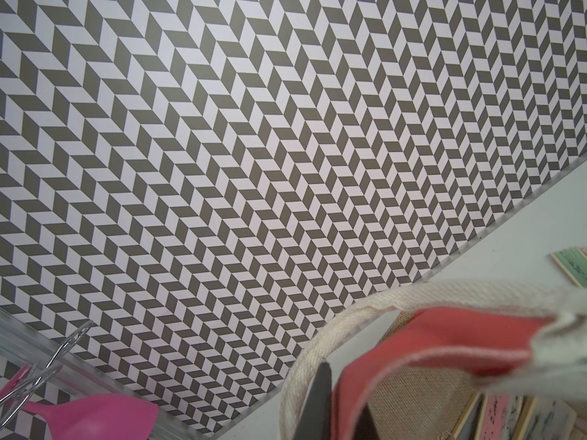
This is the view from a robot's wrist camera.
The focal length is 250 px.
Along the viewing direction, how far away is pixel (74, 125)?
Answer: Roughly 35.1 centimeters
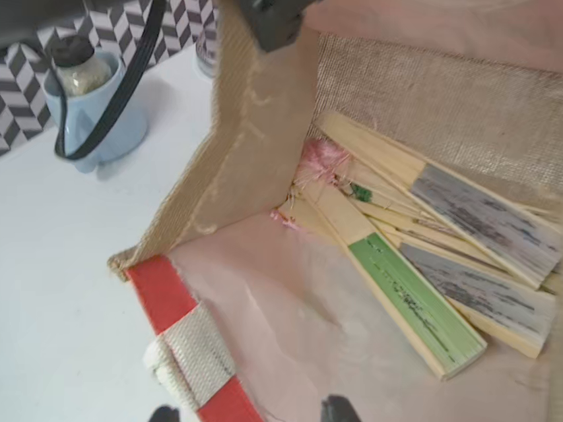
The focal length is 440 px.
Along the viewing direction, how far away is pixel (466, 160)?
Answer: Roughly 35.5 centimeters
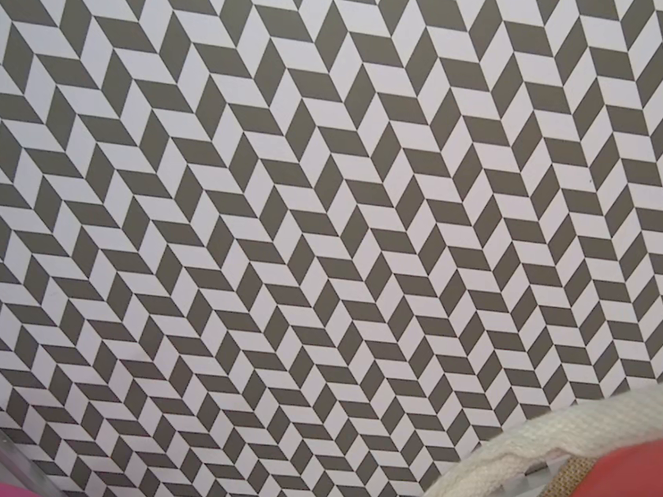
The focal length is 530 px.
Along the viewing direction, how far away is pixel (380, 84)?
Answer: Roughly 37.6 centimeters
